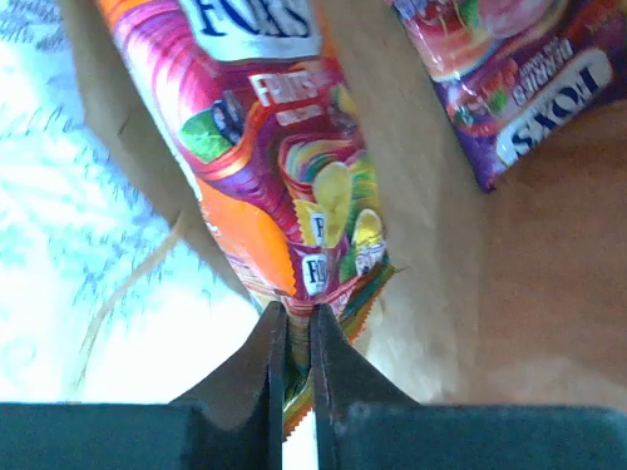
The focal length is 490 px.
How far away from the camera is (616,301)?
0.268 m

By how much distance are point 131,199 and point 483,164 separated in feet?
0.791

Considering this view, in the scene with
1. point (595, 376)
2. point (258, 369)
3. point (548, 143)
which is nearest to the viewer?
point (258, 369)

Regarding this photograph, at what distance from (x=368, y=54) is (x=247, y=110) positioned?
0.146 meters

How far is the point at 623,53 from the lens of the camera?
12.35 inches

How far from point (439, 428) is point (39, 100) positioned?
6.40 inches

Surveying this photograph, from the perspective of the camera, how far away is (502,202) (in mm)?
364

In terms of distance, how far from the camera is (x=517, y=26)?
0.295 metres

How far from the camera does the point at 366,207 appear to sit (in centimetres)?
17.8

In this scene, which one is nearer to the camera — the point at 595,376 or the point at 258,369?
the point at 258,369

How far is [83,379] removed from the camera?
0.161m

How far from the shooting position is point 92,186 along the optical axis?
164mm

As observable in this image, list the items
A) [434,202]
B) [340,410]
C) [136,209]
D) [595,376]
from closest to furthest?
1. [340,410]
2. [136,209]
3. [595,376]
4. [434,202]

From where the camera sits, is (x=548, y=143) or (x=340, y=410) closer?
(x=340, y=410)

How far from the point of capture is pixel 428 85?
0.302 m

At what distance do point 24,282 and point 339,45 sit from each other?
17.9cm

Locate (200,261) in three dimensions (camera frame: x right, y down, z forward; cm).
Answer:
(-4.5, 1.0, 19.2)

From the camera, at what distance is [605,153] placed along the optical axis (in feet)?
1.078

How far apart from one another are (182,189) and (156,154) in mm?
16

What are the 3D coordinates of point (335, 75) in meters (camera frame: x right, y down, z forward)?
(0.008, -0.057, 0.177)

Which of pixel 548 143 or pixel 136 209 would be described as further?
pixel 548 143

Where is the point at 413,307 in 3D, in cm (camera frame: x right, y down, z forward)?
(6.0, 4.4, 29.1)

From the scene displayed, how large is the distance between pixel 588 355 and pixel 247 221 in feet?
0.720
